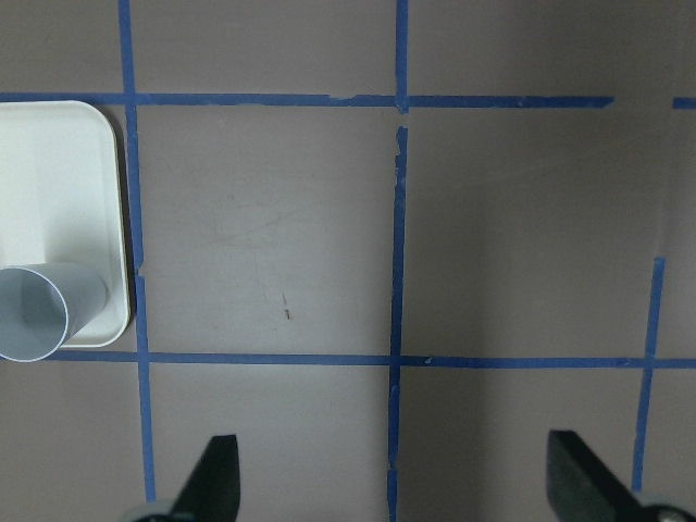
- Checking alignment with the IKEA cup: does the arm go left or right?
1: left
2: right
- 1
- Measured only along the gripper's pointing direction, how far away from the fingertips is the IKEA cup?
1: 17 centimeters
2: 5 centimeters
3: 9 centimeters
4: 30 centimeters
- 4
